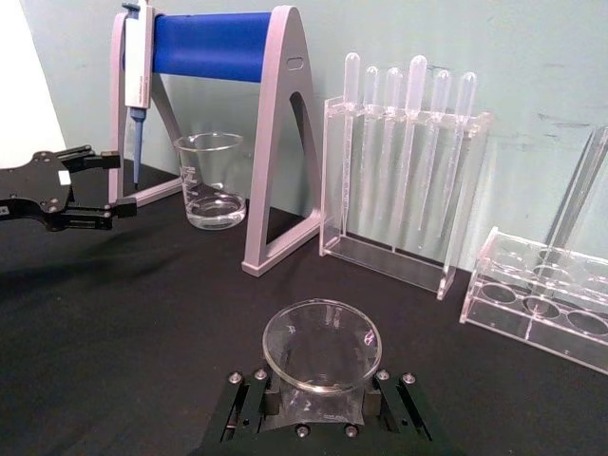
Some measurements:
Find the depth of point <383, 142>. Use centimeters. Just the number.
42.6
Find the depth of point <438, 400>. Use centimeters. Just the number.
28.9
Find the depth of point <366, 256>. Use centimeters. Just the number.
45.5
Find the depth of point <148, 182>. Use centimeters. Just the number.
68.3
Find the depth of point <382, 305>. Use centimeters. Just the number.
38.6
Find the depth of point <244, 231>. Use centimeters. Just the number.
52.3
